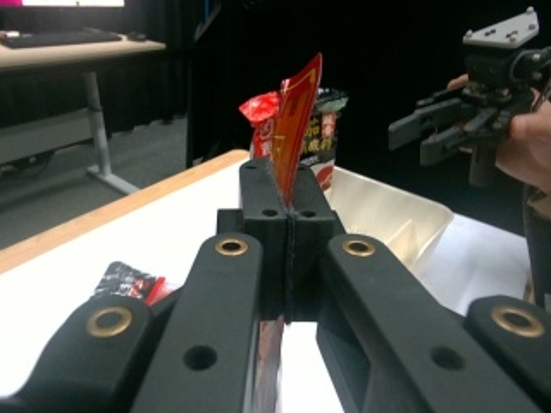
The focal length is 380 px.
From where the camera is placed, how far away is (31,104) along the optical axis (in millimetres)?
1881

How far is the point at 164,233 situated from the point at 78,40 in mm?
1275

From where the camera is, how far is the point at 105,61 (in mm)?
1192

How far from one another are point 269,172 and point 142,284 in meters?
0.357

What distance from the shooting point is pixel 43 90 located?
191.4 centimetres

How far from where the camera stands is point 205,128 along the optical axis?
66.26 inches

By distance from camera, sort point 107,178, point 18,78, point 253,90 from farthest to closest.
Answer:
point 107,178 → point 253,90 → point 18,78

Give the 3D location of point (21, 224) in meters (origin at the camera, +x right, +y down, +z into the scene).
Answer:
(-1.140, 0.081, 1.588)

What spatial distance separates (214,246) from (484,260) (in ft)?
1.846

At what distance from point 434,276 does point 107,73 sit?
2352 mm

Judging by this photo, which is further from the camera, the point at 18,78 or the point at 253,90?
the point at 253,90

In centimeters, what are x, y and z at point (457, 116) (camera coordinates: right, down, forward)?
(19.1, -9.5, 40.8)

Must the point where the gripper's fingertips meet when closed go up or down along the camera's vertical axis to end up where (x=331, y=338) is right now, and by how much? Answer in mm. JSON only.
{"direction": "down", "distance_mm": 33}

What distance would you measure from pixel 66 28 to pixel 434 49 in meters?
1.711

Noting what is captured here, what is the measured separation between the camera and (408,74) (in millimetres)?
1131

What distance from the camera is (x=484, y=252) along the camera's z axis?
0.564 m

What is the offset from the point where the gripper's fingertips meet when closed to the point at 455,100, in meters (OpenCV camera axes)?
(0.191, -0.107, 0.298)

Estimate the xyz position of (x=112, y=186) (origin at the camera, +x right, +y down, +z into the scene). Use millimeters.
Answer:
(-852, -103, 1894)

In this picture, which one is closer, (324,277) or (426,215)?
(324,277)

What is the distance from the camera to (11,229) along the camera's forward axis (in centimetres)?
154.9

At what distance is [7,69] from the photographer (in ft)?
3.225

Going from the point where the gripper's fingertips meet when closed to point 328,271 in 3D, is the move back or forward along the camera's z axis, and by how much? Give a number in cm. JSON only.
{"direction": "back", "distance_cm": 2.9}

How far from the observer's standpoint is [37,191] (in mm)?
1830

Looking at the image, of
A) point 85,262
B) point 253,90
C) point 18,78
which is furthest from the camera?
point 253,90

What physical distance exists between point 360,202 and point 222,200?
0.224 m

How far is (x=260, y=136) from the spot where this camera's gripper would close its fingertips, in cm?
34.2

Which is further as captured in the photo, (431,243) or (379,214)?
(379,214)
